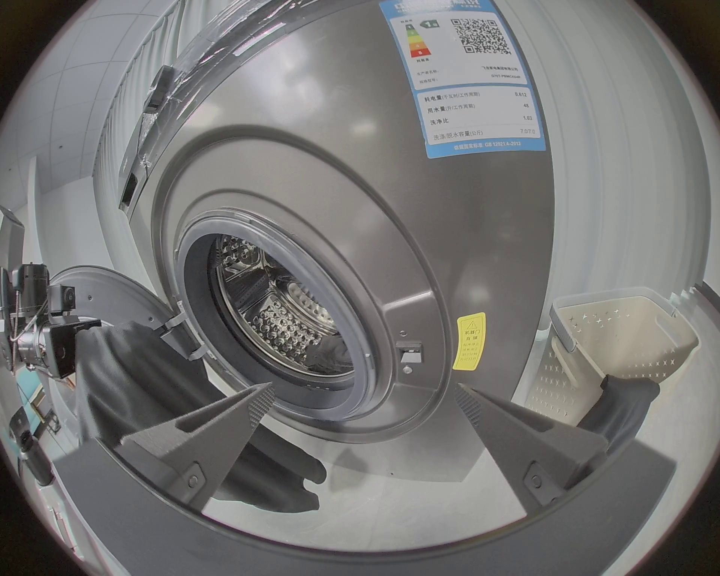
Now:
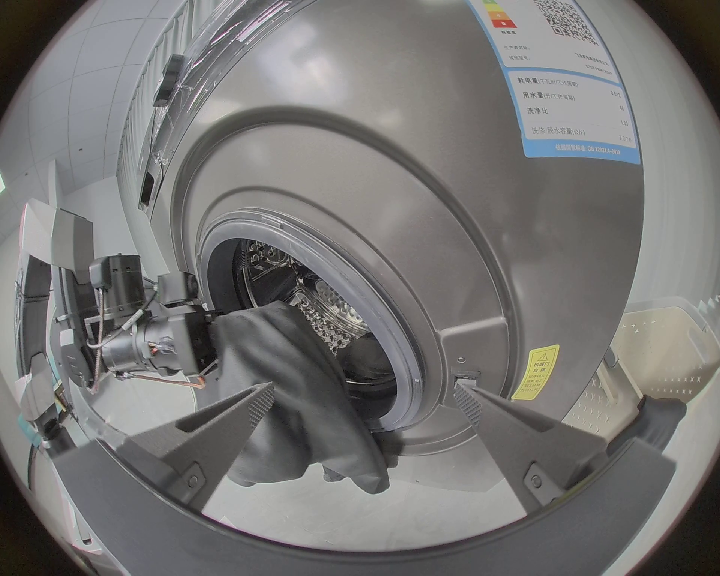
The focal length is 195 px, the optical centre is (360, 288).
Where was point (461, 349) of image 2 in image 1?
[401, 323]
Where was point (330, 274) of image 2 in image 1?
[289, 260]
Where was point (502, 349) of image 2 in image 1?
[436, 322]
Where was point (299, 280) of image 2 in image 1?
[272, 282]
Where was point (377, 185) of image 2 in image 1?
[324, 188]
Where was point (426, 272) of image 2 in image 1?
[365, 257]
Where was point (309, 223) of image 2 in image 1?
[273, 219]
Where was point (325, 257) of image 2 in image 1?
[286, 248]
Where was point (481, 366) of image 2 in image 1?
[422, 340]
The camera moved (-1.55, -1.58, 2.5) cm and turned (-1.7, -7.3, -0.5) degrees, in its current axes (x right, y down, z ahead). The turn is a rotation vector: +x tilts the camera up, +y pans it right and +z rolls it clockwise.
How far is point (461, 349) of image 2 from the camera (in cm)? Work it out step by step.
Same point in image 1: (401, 323)
Lens distortion: too large to triangulate
Estimated depth ≈ 11.5 cm
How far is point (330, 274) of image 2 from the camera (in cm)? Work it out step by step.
Same point in image 1: (289, 260)
Lens distortion: small
Corrected for the turn = (289, 260) rotated by (1.7, 7.3, 0.5) degrees = (316, 255)
Disparity in y = 255 - 274 = -19 px
Pixels from centre = 255 - 288 = -33 px
Depth = (focal length × move down - pixels from centre × move ahead) / disparity = (195 × (-1.58) - (-33) × 2.5) / (-19) = (-308.1 - (-82.5)) / (-19) = -225.6 / (-19) = 11.9 cm
